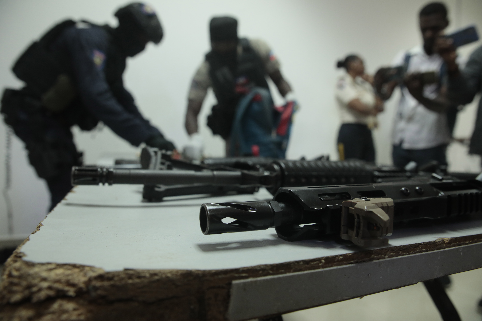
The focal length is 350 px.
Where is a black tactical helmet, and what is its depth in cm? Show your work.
Pixel: (141, 19)
Edge pixels: (122, 7), (162, 33)
Apparent span = √((162 - 122)² + (33 - 7)²) = 48 px
Real span ≈ 24.1 cm
Distance from the camera = focal length × real span / apparent span = 350 × 24.1 / 48 = 175.7 cm
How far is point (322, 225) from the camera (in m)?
0.745
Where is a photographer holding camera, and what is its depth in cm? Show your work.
Pixel: (419, 95)
Edge pixels: (418, 165), (426, 5)
Apparent span = √((426 - 418)² + (165 - 5)²) = 160 px
Real span ≈ 92.8 cm
Distance from the camera = focal length × real span / apparent span = 350 × 92.8 / 160 = 203.0 cm
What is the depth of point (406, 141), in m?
2.068
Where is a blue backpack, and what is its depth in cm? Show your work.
Pixel: (261, 126)
Edge pixels: (248, 155), (270, 94)
Apparent span = √((270 - 248)² + (155 - 94)²) = 65 px
Real span ≈ 36.1 cm
Distance from the camera = focal length × real span / apparent span = 350 × 36.1 / 65 = 194.4 cm
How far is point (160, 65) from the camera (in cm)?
248.9
